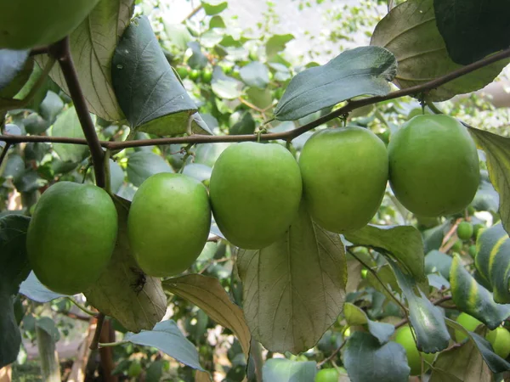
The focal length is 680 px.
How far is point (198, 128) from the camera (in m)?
0.375
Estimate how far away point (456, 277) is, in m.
0.449
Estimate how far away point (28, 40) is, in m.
0.224
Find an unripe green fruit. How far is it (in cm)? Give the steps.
Pixel: (71, 236)
Opposite edges: (59, 292), (83, 184)
Span in pixels = sqrt((83 - 59)^2 + (292 - 184)^2) = 111 px
Actual span: about 4.6 cm
Depth = focal length * actual span / span in pixels = 680 * 4.6 / 111 = 28.2 cm
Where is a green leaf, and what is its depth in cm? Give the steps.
Pixel: (293, 285)
Opposite edges: (273, 350), (314, 222)
Span in pixels = sqrt((314 - 273)^2 + (350 - 222)^2) = 134 px
Actual span: about 6.9 cm
Depth = focal length * actual span / span in pixels = 680 * 6.9 / 134 = 35.0 cm
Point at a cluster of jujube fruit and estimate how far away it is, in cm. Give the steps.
Pixel: (255, 197)
Opposite edges: (27, 248), (476, 153)
Span in pixels = sqrt((476 - 27)^2 + (248 - 153)^2) = 459 px
Actual span: about 19.6 cm
Depth = focal length * actual span / span in pixels = 680 * 19.6 / 459 = 29.0 cm
